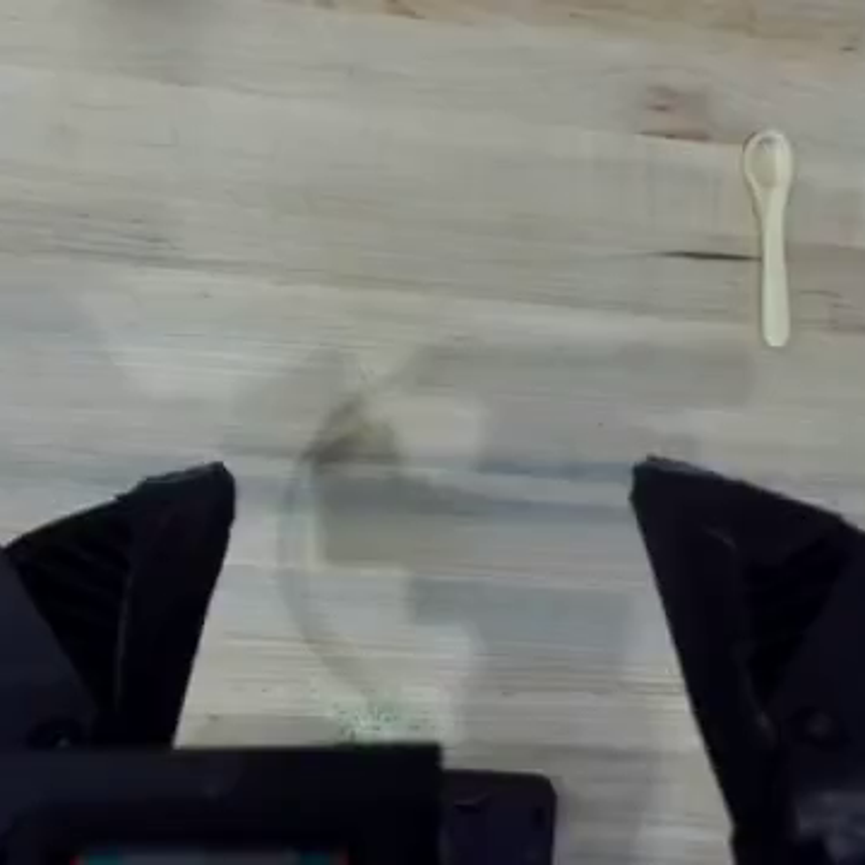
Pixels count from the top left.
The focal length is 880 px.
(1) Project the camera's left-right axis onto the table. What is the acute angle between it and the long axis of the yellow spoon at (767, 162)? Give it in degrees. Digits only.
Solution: 90
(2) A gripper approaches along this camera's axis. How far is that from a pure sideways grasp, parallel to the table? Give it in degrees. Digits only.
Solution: 84
